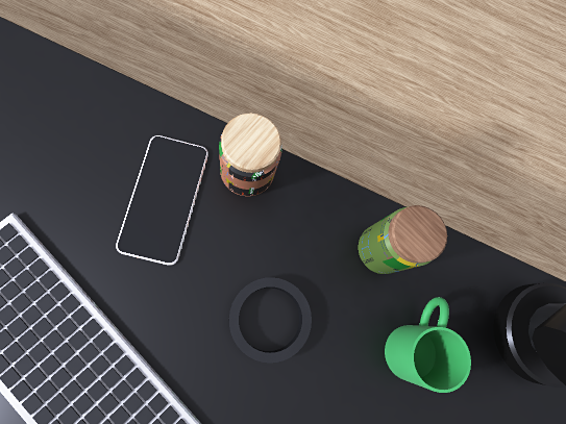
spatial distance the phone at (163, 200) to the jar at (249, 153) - 148 mm
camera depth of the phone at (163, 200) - 555 mm
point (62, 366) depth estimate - 494 mm
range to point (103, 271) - 535 mm
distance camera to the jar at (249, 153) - 476 mm
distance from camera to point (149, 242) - 542 mm
